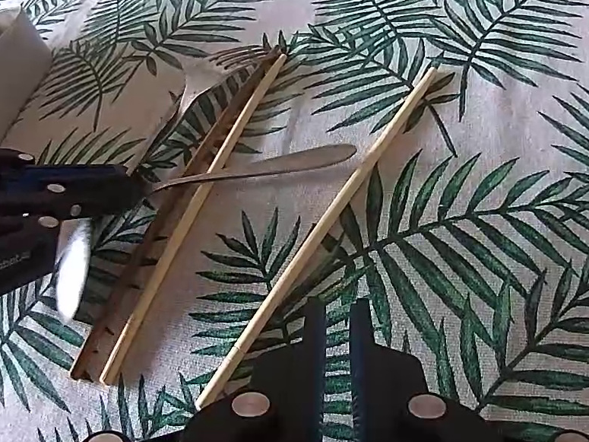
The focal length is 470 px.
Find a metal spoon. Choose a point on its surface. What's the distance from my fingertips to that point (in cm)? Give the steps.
Where the fingertips would meet: at (340, 328), depth ≈ 12.9 cm
Metal spoon: at (320, 157), depth ≈ 21.7 cm
Forward = object depth − fingertip depth = 21.7 − 12.9 = 8.8 cm
Right of the fingertips ≈ -0.8 cm
Down from the fingertips ≈ -5.6 cm
Total distance = √(forward² + right² + down²) = √(8.8² + (-0.8)² + (-5.6)²) = 10.5 cm
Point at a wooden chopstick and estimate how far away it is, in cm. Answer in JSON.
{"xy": [294, 270], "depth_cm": 18.3}
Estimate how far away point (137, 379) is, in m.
0.168
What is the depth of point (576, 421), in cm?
13.7
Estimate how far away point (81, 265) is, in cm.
19.2
